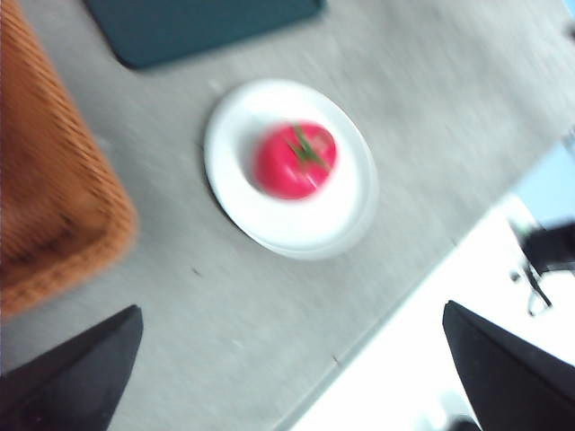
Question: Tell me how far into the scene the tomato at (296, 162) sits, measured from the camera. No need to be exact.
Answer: It's 36 cm away.

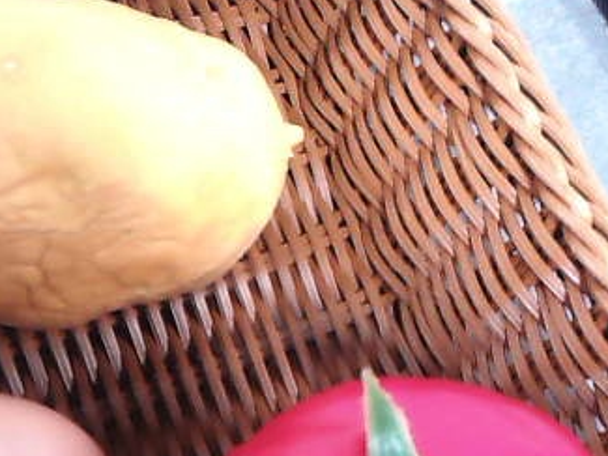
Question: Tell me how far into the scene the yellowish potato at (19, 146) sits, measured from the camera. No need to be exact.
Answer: It's 15 cm away.

